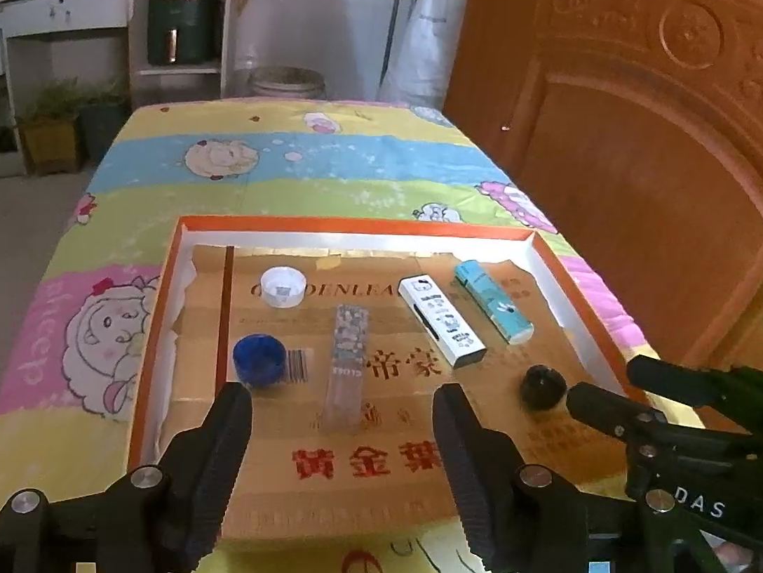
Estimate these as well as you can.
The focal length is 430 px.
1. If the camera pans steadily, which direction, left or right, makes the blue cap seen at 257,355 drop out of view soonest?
Right
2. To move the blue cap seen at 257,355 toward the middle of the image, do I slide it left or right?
Right
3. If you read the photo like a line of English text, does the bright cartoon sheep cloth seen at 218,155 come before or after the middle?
Before
